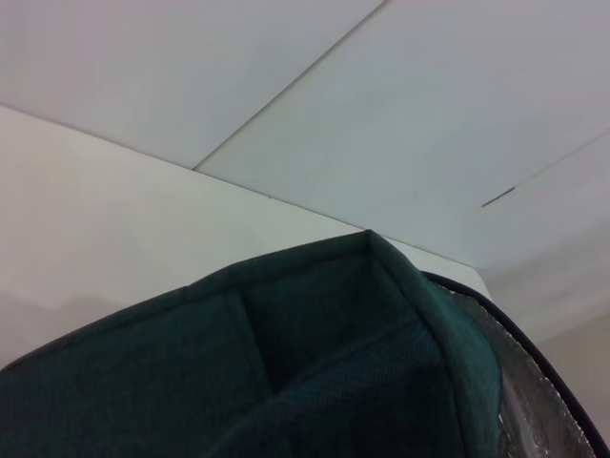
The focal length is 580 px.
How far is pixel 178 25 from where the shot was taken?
13.83 inches

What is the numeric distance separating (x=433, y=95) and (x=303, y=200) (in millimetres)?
166

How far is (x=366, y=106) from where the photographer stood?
1.547 feet

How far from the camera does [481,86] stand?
1.610 ft

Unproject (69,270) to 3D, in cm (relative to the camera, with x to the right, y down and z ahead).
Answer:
(-13.4, 2.3, 34.0)

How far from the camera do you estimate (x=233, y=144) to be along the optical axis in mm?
467

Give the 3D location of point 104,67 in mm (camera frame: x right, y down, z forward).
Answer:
(-121, -102, 364)

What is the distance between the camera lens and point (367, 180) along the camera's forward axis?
0.58 m

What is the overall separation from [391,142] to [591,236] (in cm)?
56.5

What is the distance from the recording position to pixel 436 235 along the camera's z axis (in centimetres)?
75.9

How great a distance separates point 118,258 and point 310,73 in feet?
0.61

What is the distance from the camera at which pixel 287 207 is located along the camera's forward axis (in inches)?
22.73

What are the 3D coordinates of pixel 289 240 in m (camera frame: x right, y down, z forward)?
(-0.009, 0.009, 0.548)

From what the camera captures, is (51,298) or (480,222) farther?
(480,222)

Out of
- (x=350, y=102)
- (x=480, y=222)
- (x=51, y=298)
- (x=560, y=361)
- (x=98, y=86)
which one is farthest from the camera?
(x=560, y=361)

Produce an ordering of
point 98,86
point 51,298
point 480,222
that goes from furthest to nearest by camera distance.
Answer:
1. point 480,222
2. point 98,86
3. point 51,298

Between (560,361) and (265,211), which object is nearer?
(265,211)

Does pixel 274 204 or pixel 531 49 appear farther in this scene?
pixel 274 204

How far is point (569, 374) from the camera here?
162.7 cm

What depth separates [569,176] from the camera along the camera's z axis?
2.309 feet

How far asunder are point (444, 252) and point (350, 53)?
47.3cm

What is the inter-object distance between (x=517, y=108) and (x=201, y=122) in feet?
0.96

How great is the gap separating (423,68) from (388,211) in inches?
9.06
